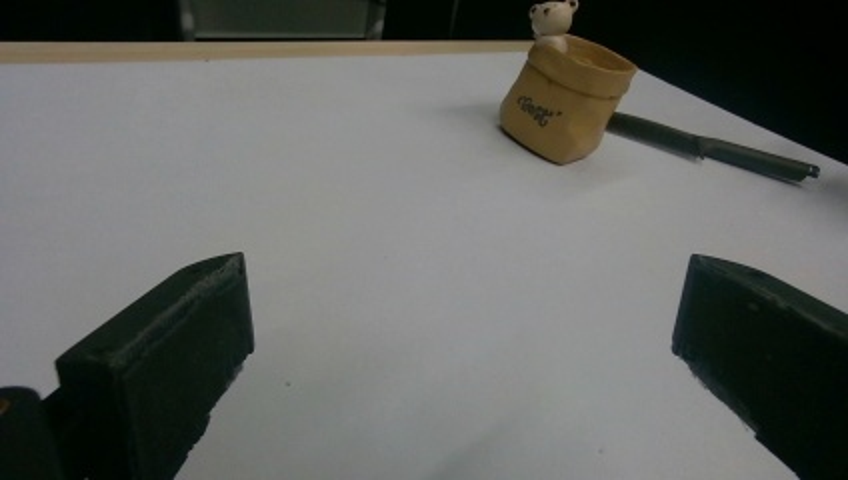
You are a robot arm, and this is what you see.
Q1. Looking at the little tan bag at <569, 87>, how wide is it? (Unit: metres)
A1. 0.072

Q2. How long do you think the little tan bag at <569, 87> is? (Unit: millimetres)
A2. 102

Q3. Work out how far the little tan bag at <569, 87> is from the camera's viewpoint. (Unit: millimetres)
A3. 308

